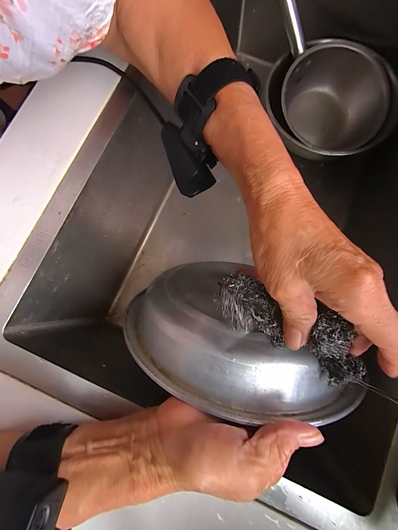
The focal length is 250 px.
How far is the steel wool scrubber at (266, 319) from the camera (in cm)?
19.4
